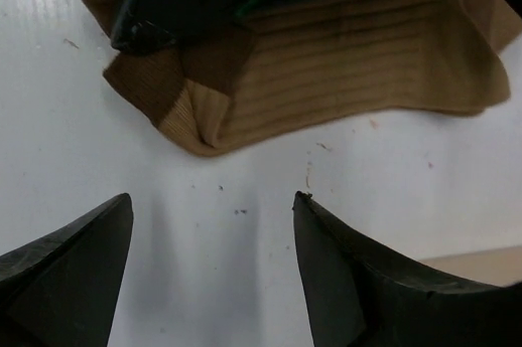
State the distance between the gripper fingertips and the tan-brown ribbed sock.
81 mm.
